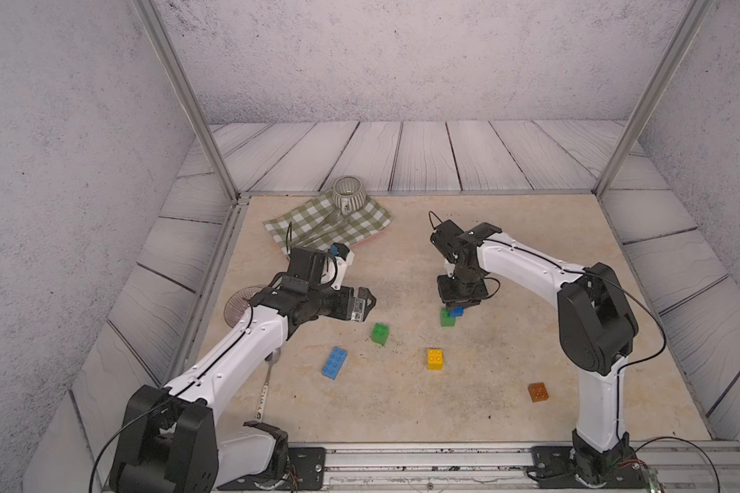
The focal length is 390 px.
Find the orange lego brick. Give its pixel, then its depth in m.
(537, 391), 0.827 m
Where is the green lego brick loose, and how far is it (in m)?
(379, 332), 0.900 m
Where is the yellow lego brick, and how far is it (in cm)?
(435, 357), 85.5 cm
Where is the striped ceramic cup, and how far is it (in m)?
(349, 196), 1.131 m
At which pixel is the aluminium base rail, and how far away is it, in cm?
(698, 476), 74.2 cm
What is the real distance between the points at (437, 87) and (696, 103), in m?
0.590
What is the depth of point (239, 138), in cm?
111.6
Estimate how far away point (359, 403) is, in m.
0.832
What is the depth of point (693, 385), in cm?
89.1
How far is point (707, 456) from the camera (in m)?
0.755
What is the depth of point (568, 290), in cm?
52.7
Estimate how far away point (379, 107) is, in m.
1.050
